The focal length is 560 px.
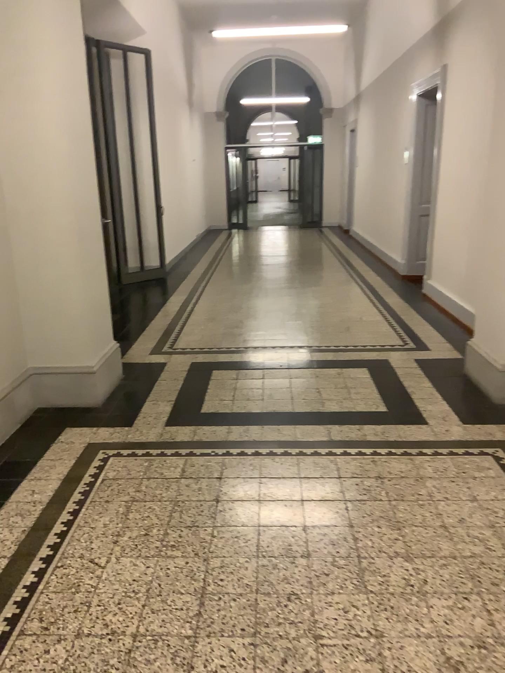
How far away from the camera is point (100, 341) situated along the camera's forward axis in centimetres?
404

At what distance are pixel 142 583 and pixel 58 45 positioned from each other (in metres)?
2.90

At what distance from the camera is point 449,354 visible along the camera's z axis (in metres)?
4.61

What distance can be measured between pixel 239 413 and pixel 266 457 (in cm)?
60

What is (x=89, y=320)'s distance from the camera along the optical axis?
386 centimetres

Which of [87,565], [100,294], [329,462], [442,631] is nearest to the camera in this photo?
[442,631]

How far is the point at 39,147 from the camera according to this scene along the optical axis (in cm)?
333

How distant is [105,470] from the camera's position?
2.93 meters

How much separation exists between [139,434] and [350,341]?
225cm

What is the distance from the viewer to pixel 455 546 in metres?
2.28

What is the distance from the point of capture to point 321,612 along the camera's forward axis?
1.95 metres

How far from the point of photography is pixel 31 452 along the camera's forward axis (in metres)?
3.15

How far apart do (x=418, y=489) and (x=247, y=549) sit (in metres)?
0.92

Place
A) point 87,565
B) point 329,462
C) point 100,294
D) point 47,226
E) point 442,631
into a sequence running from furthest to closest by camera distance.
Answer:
point 100,294 > point 47,226 > point 329,462 > point 87,565 > point 442,631

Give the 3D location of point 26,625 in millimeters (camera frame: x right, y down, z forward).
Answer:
(-770, 1016, 1925)

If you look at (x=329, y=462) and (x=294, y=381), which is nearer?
(x=329, y=462)

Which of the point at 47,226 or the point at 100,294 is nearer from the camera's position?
the point at 47,226

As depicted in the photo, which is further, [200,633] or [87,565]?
[87,565]

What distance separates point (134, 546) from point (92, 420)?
1.38 m

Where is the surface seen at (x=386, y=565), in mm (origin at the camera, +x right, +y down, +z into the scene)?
(524, 915, 2178)

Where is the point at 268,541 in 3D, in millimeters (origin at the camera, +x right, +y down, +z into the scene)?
(70, 882, 2334)

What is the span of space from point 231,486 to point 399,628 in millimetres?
1094

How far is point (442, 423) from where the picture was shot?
3377 mm
